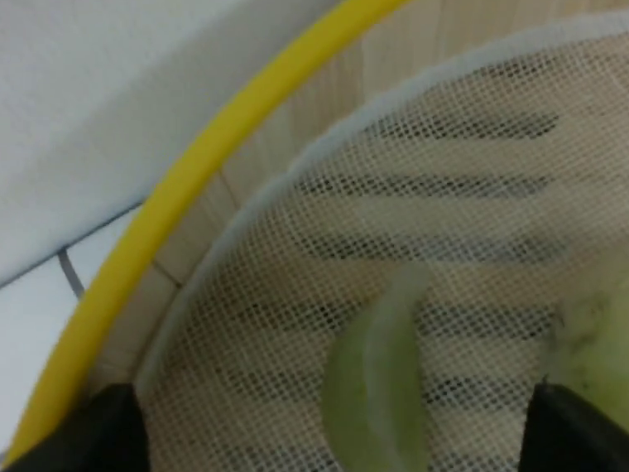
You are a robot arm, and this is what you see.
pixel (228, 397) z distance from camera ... 0.141 metres.
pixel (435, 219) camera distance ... 0.151 metres.
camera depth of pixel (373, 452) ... 0.134 metres.
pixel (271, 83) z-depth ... 0.126 metres.
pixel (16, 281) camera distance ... 0.173 metres.
